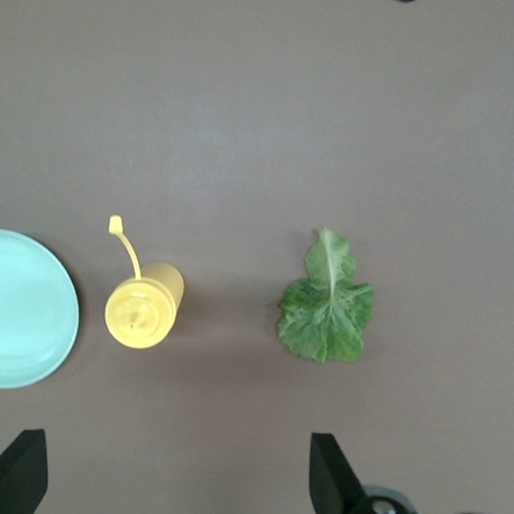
<question>Can you tell me the distance from the gripper's fingers to the leaf at <326, 308>?</question>
<answer>42 centimeters.</answer>
